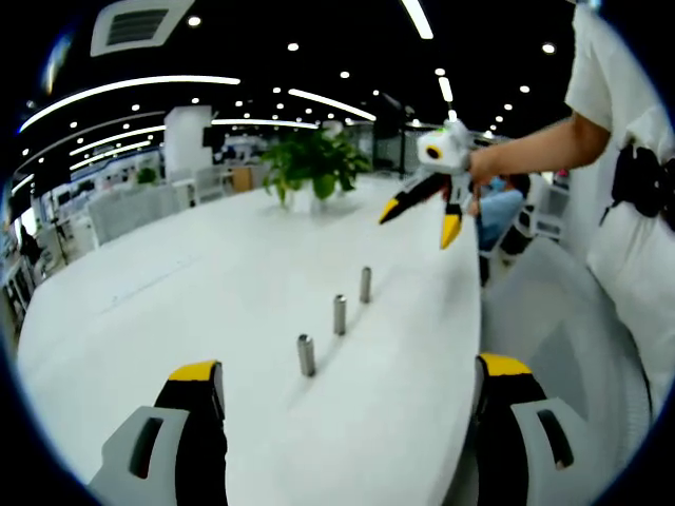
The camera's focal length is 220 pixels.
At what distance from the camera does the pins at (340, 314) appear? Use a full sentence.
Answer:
The pins at (340, 314) sits 25.9 centimeters from the camera.
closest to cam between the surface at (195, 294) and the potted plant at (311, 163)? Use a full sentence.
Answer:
Of the surface at (195, 294) and the potted plant at (311, 163), nearest the camera position is the surface at (195, 294).
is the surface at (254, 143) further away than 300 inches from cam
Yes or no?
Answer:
No.
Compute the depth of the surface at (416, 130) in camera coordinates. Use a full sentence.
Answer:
The range from the camera to the surface at (416, 130) is 473.8 centimeters.
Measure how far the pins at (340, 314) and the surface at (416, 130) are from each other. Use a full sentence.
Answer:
Measured point to point, the pins at (340, 314) and the surface at (416, 130) are 581.6 centimeters apart.
